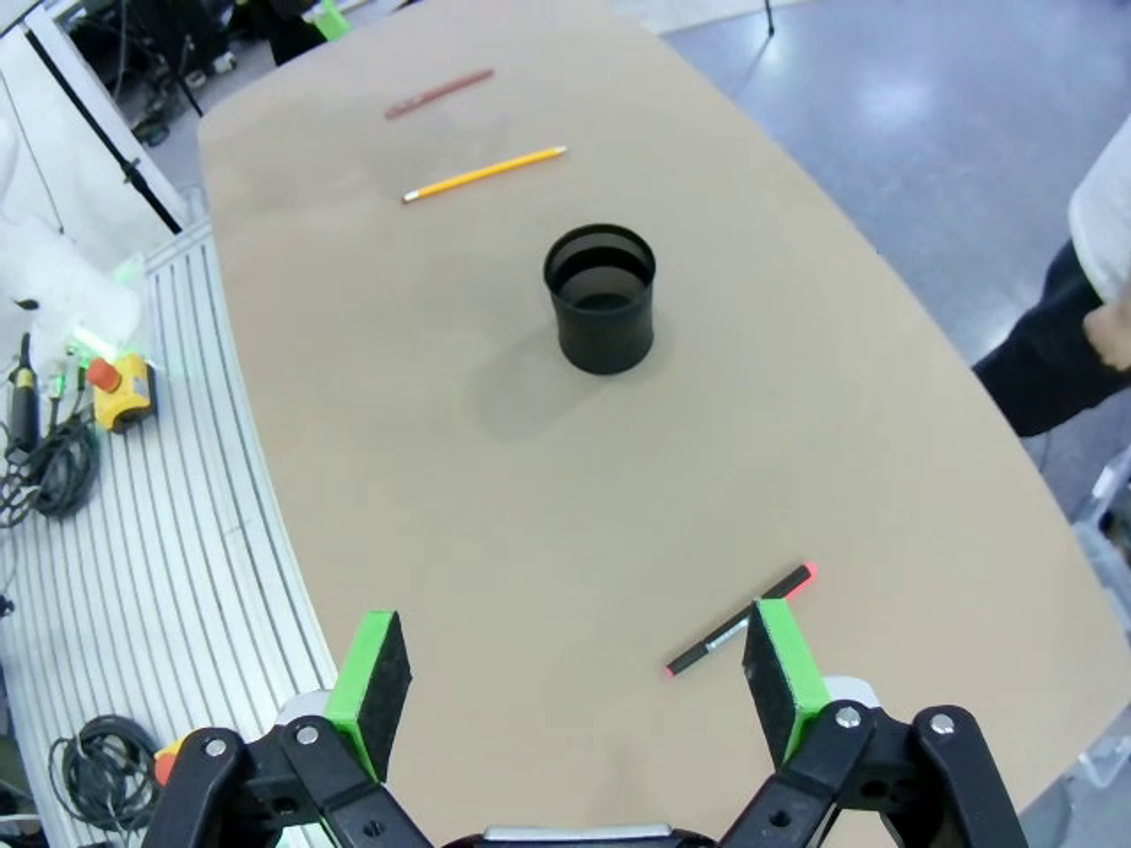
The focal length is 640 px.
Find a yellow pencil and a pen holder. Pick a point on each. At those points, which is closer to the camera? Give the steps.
Yellow pencil: pixel (552, 151), depth ≈ 63.4 cm
Pen holder: pixel (598, 272), depth ≈ 52.2 cm
Depths: 52.2 < 63.4
Closer: pen holder
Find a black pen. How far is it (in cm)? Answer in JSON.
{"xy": [803, 573], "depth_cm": 45.0}
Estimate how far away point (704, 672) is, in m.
0.440
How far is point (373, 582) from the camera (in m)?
0.489
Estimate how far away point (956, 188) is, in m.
1.738
